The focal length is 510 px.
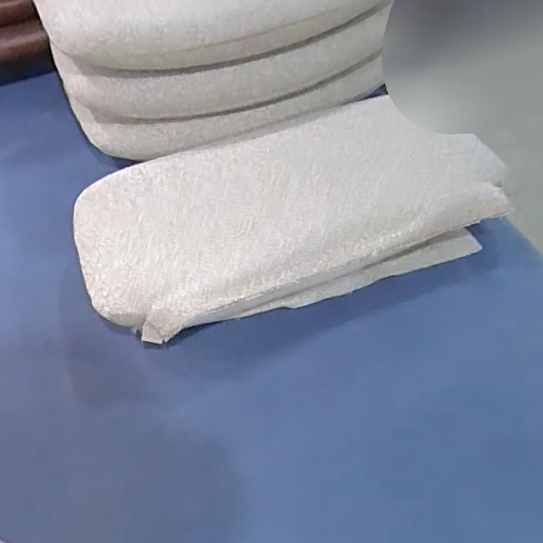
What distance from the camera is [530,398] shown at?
465 millimetres

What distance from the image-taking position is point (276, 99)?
63.4 centimetres

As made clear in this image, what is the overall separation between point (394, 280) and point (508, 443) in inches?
7.17

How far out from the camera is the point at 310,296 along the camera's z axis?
51.9 cm

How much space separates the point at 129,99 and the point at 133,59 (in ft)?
0.149

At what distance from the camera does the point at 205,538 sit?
1.300ft

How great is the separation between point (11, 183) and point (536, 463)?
67.4 cm

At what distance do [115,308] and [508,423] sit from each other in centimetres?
36.3

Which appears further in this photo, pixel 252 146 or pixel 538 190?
pixel 538 190

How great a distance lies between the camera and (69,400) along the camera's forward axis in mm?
477

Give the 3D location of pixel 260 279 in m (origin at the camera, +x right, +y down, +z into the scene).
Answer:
(-0.010, 0.007, 0.474)

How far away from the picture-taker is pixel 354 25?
24.58 inches

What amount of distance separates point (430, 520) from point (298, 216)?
0.291m

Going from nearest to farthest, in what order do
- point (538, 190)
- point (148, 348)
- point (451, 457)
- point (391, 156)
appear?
point (451, 457)
point (148, 348)
point (391, 156)
point (538, 190)

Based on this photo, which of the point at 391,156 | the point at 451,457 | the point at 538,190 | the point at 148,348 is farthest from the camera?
the point at 538,190

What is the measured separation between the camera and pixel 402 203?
51.8cm

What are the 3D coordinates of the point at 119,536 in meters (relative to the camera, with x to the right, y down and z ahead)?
(-0.117, 0.205, 0.396)

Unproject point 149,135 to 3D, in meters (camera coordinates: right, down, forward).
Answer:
(-0.145, -0.163, 0.611)

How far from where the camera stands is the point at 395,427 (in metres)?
0.454

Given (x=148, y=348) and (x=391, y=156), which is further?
(x=391, y=156)

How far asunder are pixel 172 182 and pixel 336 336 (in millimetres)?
236

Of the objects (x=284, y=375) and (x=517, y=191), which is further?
(x=517, y=191)

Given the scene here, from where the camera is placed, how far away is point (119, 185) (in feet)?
1.768
